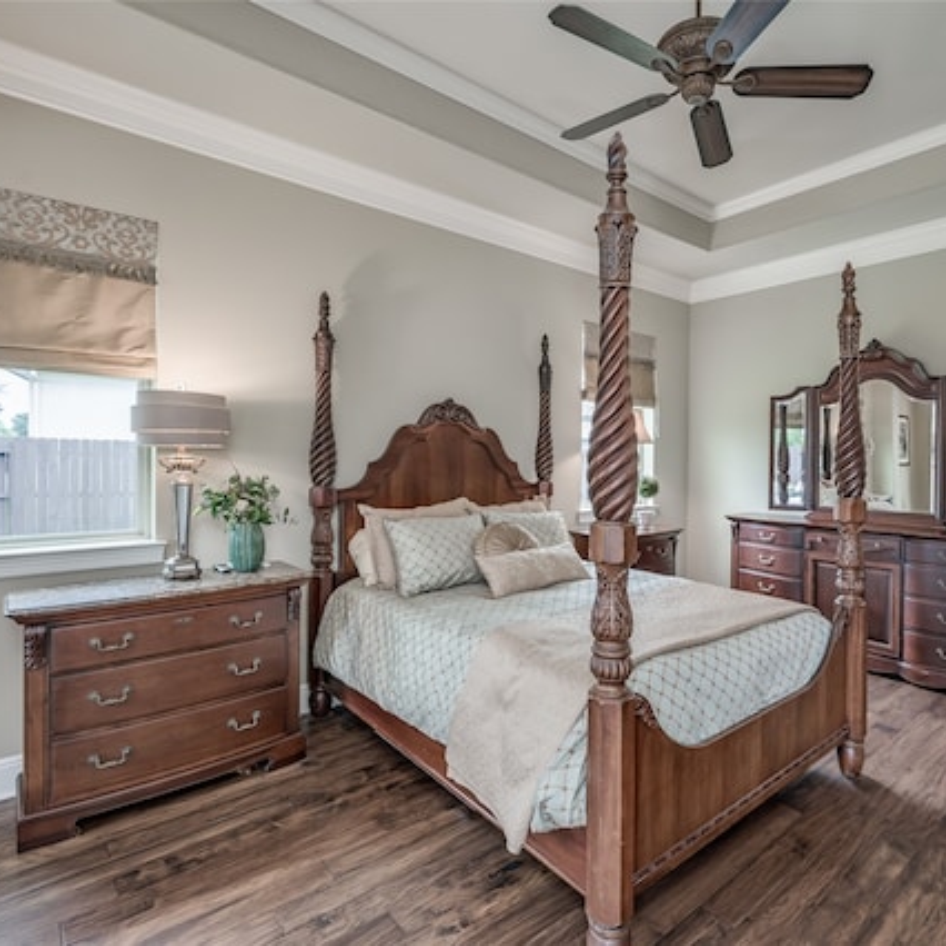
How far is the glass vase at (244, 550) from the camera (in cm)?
289.1
